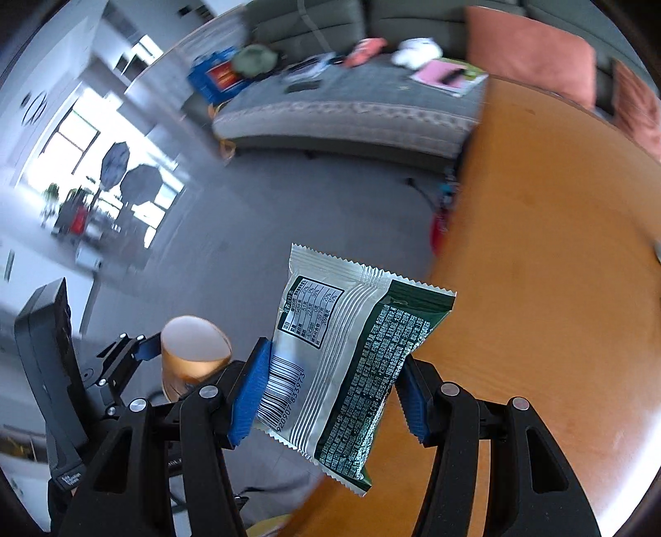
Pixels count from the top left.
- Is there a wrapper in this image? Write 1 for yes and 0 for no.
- 1
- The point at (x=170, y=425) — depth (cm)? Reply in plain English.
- 5.9 cm from the camera.
